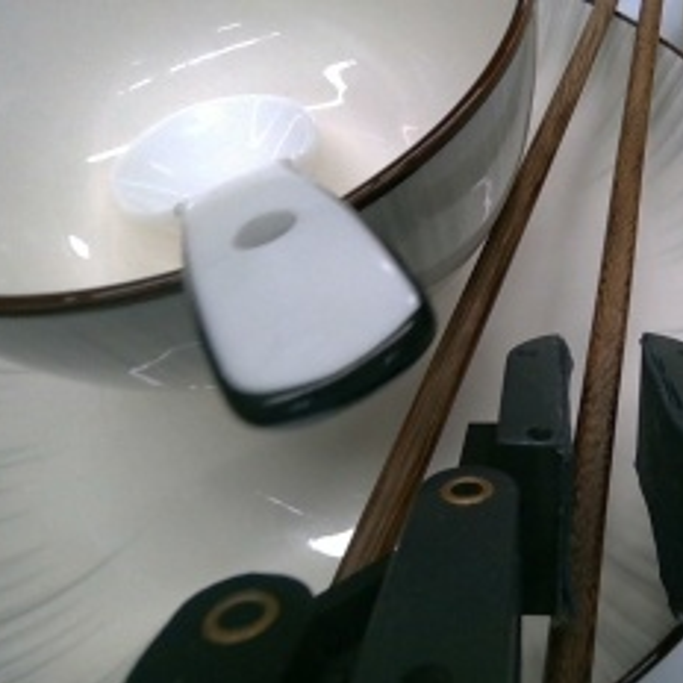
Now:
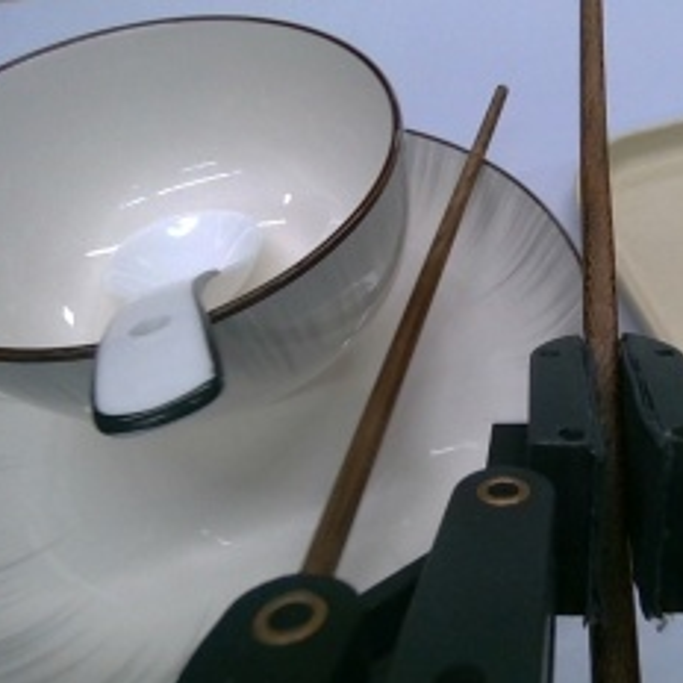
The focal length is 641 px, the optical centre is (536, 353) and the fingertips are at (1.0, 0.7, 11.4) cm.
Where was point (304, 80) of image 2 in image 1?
out of view
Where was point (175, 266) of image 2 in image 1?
[204, 171]
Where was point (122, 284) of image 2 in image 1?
[141, 199]
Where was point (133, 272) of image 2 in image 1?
[152, 182]
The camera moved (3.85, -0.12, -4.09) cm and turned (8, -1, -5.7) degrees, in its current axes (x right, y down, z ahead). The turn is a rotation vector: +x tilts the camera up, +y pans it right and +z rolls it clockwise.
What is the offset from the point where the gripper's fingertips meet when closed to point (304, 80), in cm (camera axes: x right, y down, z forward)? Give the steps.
Match in image 1: out of view, so can't triangulate
Estimated depth ≈ 17.6 cm
Right of the camera = (x - centre x) · depth / focal length = (304 - 536) · 17.6 / 641 = -6.4 cm
Down from the camera = (y - centre y) · depth / focal length = (80 - 353) · 17.6 / 641 = -7.5 cm
From the fingertips = (right, down, depth) - fingertips = (-6.4, -7.5, 17.6) - (1.0, 0.7, 11.4) = (-7.4, -8.2, 6.2) cm
Between the fingers? no
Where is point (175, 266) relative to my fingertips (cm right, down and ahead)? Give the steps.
Match in image 1: (204, 171)
Lens distortion: small
With the camera's turn undone = (204, 171) rotated by (-8, 1, 5.7) degrees = (243, 236)
Disparity in x = 243 - 175 = 68 px
Pixels from centre = 243 - 536 = -293 px
Depth = (focal length · move right - pixels from centre · move ahead) / disparity = (641 · 3.85 - (-293) · (-4.09)) / 68 = (2467.85 - 1198.37) / 68 = 1269.48 / 68 = 18.7 cm
Right of the camera = (x - centre x) · depth / focal length = (175 - 536) · 18.7 / 641 = -10.5 cm
Down from the camera = (y - centre y) · depth / focal length = (266 - 353) · 18.7 / 641 = -2.5 cm
From the fingertips = (right, down, depth) - fingertips = (-10.5, -2.5, 18.7) - (1.0, 0.7, 11.4) = (-11.5, -3.2, 7.3) cm
Between the fingers? no
